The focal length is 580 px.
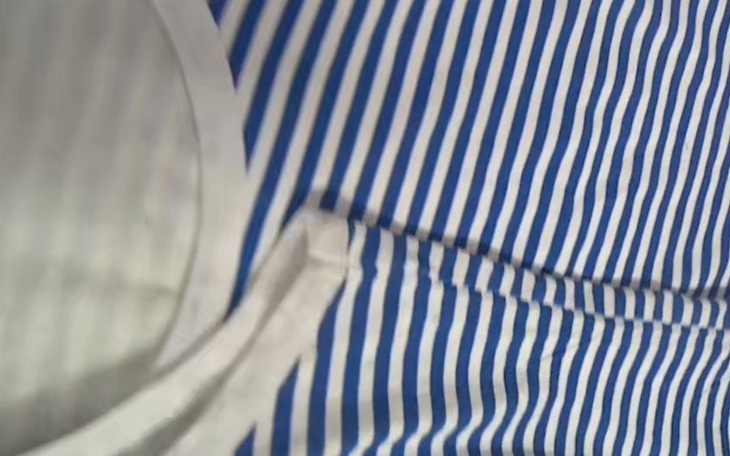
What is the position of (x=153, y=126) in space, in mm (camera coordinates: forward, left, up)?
(156, 53, 25)

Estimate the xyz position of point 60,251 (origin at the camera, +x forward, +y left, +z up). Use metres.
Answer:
(0.154, 0.073, -0.005)

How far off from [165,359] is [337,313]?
4.6 centimetres

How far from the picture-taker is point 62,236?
154mm

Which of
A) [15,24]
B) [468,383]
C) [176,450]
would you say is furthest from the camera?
[468,383]

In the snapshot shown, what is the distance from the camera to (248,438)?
172mm

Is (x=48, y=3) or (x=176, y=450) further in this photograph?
(x=176, y=450)

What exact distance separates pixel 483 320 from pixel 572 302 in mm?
34

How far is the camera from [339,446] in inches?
7.04

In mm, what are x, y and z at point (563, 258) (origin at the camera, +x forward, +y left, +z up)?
(193, -68, -10)

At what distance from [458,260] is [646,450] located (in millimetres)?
106

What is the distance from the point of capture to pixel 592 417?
20.1 cm

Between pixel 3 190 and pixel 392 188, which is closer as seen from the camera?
pixel 3 190

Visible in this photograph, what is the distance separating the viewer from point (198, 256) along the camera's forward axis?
0.16 meters

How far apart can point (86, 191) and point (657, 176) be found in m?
0.18

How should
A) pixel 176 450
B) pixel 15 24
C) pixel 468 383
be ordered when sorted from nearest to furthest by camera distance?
1. pixel 15 24
2. pixel 176 450
3. pixel 468 383

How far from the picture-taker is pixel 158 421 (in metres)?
0.17

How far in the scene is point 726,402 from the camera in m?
0.22

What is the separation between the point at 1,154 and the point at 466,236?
12.3cm

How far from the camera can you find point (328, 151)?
168mm

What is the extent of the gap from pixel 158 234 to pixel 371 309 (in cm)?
6.1

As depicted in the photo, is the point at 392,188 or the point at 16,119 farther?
the point at 392,188

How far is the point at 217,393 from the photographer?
16.8 centimetres
